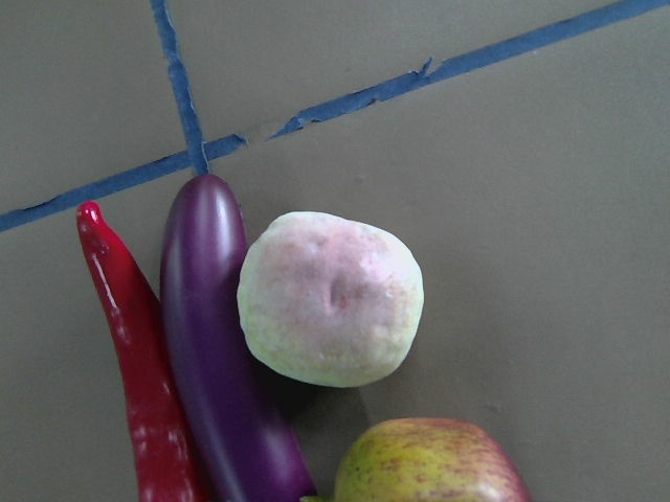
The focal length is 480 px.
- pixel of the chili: column 136, row 356
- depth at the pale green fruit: 7.1 inches.
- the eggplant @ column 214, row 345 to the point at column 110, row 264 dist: 2.7 inches.
